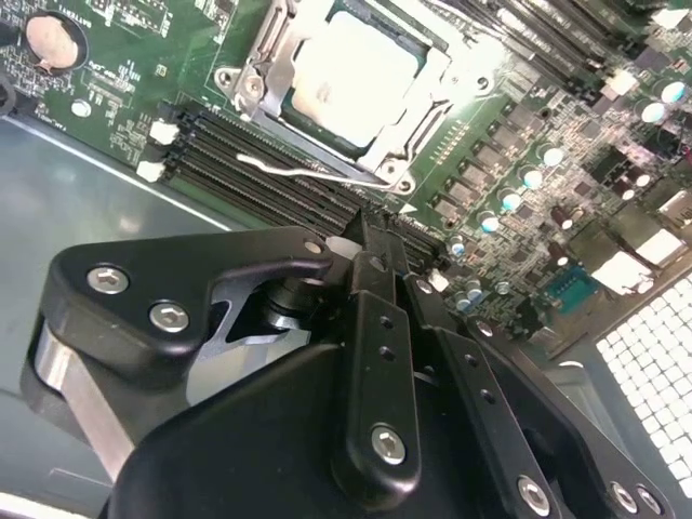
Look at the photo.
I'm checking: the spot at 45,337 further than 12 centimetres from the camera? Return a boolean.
False
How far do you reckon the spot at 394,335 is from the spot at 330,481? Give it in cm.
3.4
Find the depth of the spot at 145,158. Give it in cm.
18.9
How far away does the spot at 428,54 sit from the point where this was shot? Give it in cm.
16.8
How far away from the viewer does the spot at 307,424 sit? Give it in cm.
6.8
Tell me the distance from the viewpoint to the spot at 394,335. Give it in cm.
8.9
